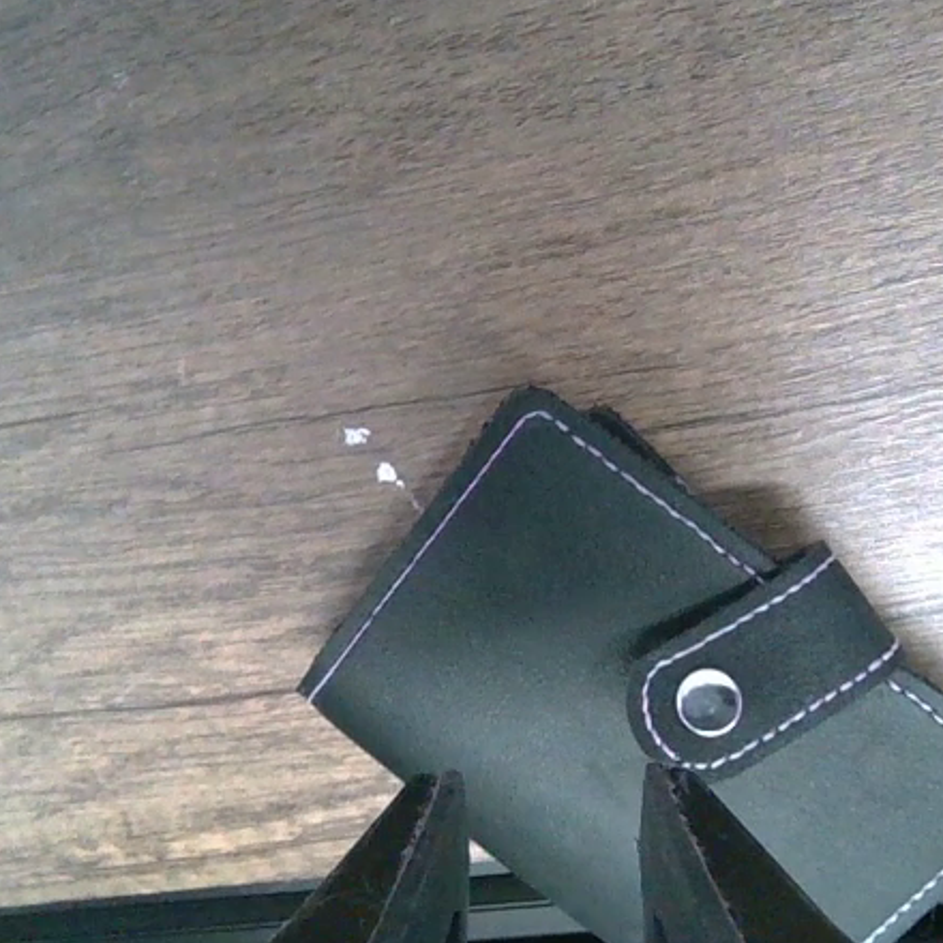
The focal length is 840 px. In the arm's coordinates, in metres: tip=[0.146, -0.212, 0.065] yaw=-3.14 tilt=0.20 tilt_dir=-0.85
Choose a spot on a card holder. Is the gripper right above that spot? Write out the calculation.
Card holder: pixel (564, 616)
Spot straight below the gripper: (589, 664)
Gap right in the picture ≈ -0.004 m
Gap up in the picture ≈ 0.008 m
Picture right, in the arm's axes = (cos(yaw), sin(yaw)) = (cos(-3.14), sin(-3.14)) = (-1.000, -0.002)
Picture up, in the arm's axes = (-sin(yaw), cos(yaw)) = (0.002, -1.000)
Move = gap right × picture right + gap up × picture up = -0.004 × (-1.000, -0.002) + 0.008 × (0.002, -1.000) = (0.004, -0.008) m
Goal = tip + move = (0.146, -0.212) + (0.004, -0.008) = (0.150, -0.220) m
Length of the move = √(0.004² + (-0.008)²) = 0.009 m
Lined up (within 0.02 m)? 0.009 < 0.02, so yes
